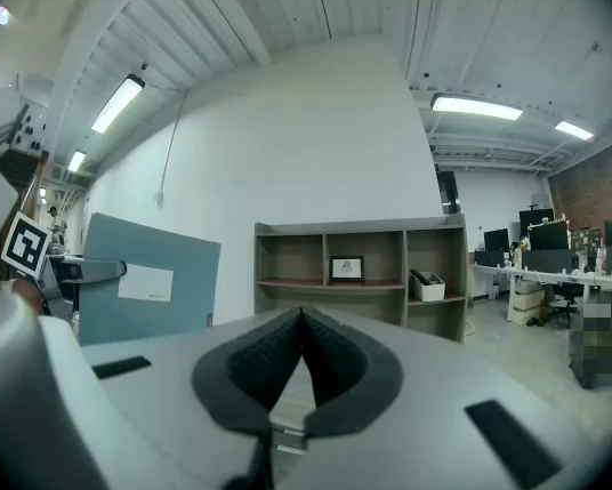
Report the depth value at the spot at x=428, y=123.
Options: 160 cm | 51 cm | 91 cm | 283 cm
160 cm
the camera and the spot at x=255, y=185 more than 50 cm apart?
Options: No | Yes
Yes
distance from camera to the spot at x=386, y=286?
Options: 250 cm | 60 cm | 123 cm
60 cm
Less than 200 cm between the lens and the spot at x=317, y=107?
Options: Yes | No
Yes
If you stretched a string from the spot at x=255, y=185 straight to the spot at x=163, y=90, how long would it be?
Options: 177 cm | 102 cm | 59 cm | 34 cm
177 cm
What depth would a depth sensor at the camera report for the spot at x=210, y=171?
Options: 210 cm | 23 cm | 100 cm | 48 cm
100 cm
